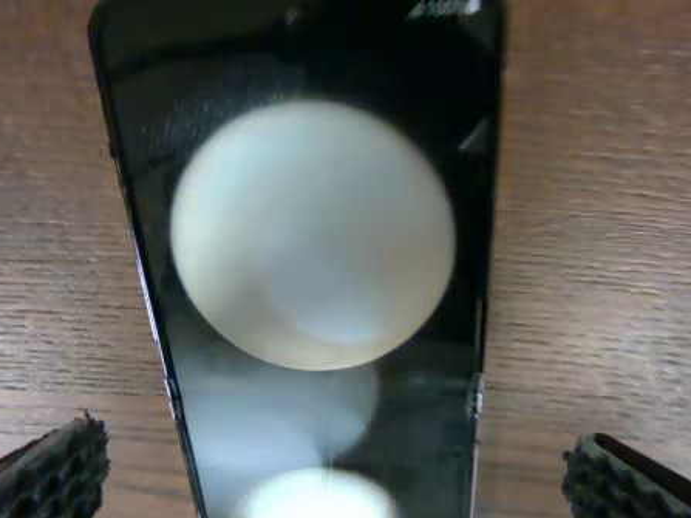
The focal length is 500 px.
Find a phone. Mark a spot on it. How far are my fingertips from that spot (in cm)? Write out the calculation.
Where the fingertips would meet: at (342, 457), depth: about 9.5 cm
Phone: at (331, 450), depth: about 12.4 cm
Ahead = object depth - fingertip depth = 12.4 - 9.5 = 2.9 cm
Right of the fingertips: about -0.3 cm
Down from the fingertips: about 0.8 cm
Total distance = sqrt(ahead^2 + right^2 + down^2) = sqrt(2.9^2 + (-0.3)^2 + 0.8^2) = 3.0 cm
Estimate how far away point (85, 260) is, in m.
0.11
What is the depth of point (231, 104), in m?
0.09
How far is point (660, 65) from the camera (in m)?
0.09
